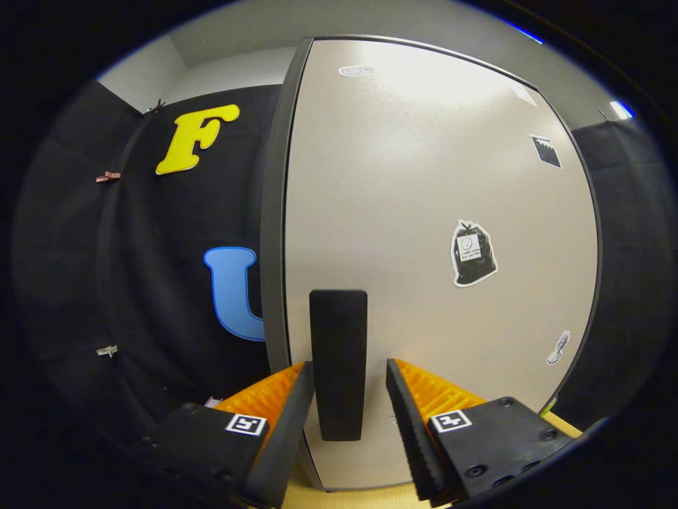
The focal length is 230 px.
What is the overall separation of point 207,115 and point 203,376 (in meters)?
0.98

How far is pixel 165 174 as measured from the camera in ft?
1.78

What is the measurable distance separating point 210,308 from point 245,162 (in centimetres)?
48.7

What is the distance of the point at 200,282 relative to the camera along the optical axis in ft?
1.84

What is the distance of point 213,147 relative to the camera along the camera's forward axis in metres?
0.57

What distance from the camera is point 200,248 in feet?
1.86

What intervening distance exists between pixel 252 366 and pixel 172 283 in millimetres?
359

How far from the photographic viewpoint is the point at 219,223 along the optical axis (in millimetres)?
579

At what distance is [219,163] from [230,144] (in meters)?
0.08

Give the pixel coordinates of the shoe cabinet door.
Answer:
(428,184)

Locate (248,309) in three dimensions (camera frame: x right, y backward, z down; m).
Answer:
(-0.244, -0.576, 0.169)

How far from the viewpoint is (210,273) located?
0.57m

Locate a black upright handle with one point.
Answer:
(337, 339)

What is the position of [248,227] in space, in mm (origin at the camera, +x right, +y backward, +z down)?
(-247, -595, -84)

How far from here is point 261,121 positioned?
1.968 ft

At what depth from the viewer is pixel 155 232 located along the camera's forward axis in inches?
21.08
